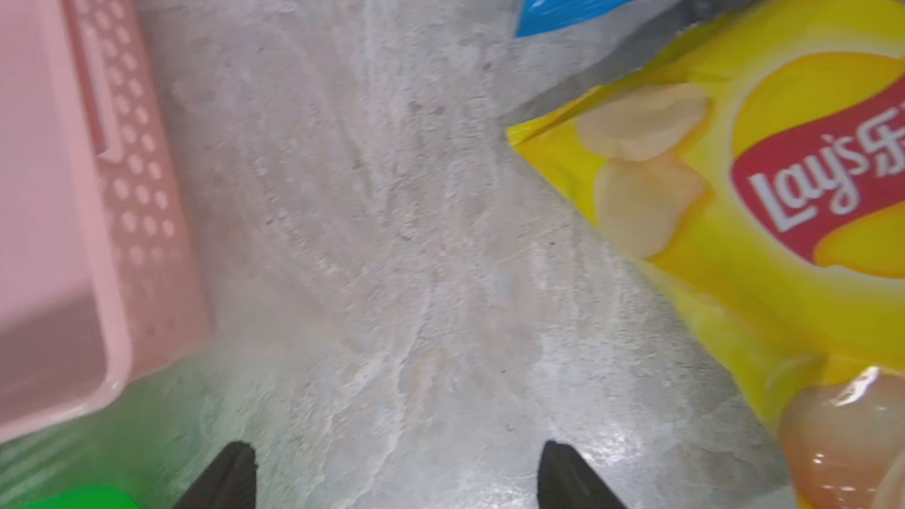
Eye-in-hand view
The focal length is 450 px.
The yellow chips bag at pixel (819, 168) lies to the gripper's right.
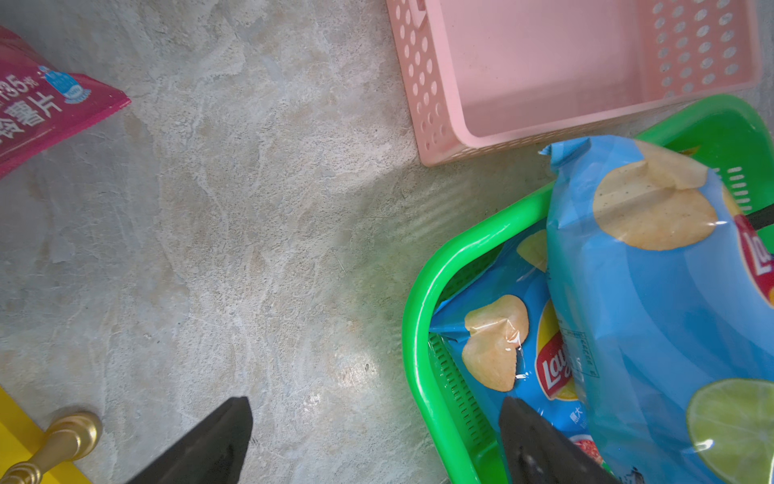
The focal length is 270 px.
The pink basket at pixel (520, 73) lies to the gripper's right.
